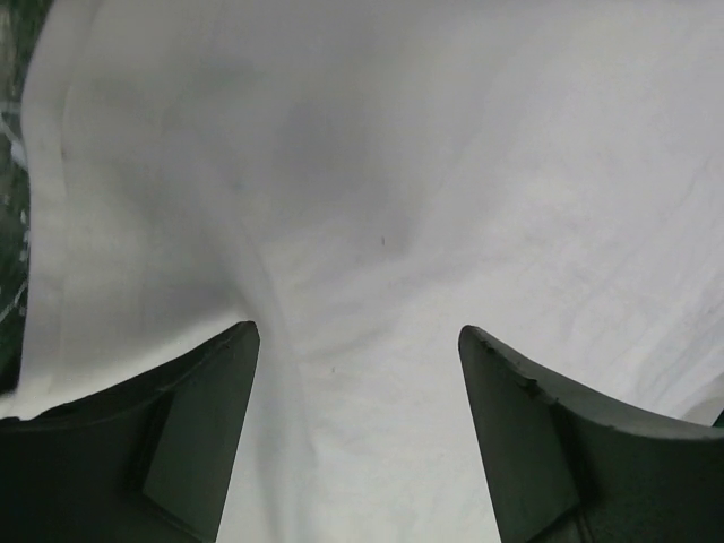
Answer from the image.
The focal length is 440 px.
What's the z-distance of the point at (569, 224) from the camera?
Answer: I'd estimate 212 mm.
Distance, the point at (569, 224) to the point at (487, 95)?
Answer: It comes to 90 mm.
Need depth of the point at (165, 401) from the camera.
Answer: 82 mm, roughly.
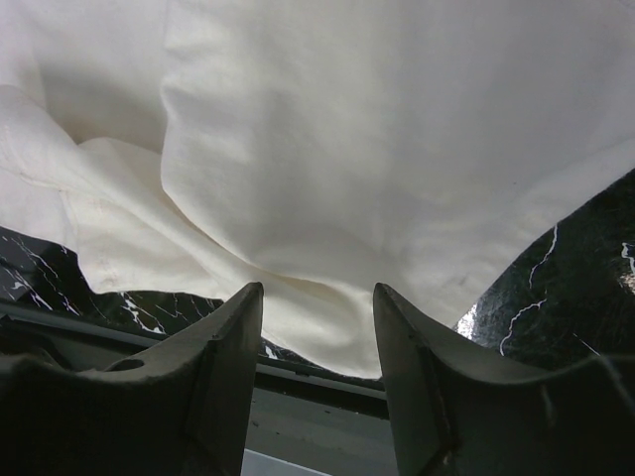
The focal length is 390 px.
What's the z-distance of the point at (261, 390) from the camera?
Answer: I'd estimate 302 mm.
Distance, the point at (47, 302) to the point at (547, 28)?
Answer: It comes to 404 mm.
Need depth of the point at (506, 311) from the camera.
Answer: 178 mm, roughly.
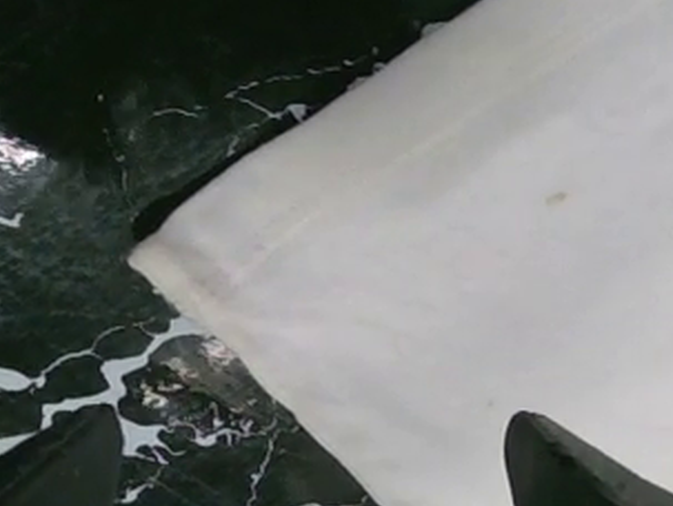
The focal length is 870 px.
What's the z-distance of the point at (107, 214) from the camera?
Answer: I'd estimate 180 mm.
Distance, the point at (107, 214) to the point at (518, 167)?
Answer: It comes to 89 mm.
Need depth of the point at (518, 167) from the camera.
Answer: 193 mm, roughly.
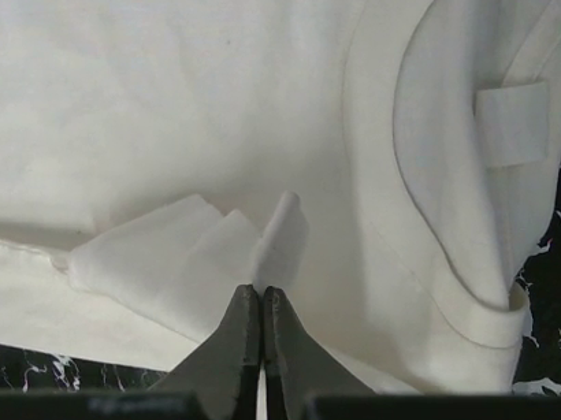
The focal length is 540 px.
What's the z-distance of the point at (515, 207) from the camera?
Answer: I'd estimate 213 mm.
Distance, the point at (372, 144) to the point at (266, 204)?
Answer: It comes to 62 mm.
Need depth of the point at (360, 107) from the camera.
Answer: 223 mm, roughly.
